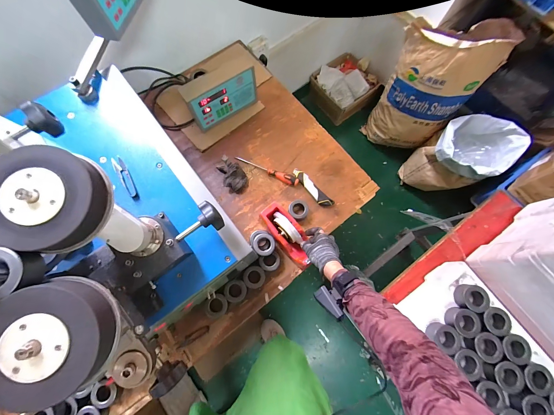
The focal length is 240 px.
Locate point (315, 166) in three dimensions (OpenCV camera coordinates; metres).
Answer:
(0.125, -0.134, 0.775)

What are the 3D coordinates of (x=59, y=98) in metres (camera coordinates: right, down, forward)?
(-0.485, -0.243, 0.528)

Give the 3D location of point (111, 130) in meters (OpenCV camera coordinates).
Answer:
(-0.377, -0.175, 0.538)

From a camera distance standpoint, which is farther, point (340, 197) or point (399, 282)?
point (340, 197)

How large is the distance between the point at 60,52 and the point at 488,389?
130.9 centimetres

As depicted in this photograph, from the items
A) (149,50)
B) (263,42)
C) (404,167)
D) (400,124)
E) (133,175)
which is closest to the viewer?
(133,175)

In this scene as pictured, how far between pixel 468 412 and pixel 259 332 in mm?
1106

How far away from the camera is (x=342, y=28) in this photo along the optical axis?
1326 millimetres

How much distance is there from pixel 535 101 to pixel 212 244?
205.9cm

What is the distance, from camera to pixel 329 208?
2.440 feet

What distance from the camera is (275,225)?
651mm

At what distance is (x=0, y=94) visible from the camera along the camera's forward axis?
595 millimetres

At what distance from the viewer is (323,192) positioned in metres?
0.751

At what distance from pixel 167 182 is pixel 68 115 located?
264 mm

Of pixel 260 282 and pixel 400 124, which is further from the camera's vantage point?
pixel 400 124

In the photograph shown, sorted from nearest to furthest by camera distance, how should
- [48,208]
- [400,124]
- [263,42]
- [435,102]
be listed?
[48,208] < [263,42] < [435,102] < [400,124]

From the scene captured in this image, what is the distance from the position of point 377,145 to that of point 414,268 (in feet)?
3.235

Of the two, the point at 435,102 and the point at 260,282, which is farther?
the point at 435,102

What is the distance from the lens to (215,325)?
65.2cm

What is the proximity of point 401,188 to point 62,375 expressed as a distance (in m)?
1.566

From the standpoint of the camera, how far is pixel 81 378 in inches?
10.57

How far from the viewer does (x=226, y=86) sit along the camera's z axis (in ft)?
2.306

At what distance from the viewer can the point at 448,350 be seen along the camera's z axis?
0.539 metres
